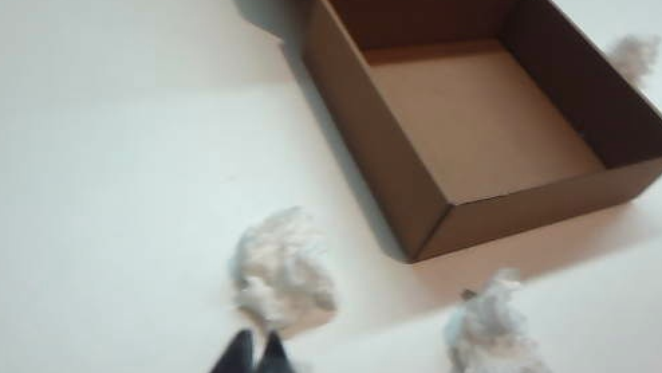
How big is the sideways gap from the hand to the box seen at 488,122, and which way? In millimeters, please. right by 138 millimeters
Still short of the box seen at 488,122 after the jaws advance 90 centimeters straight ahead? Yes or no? no
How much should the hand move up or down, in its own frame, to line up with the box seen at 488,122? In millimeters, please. down by 156 millimeters
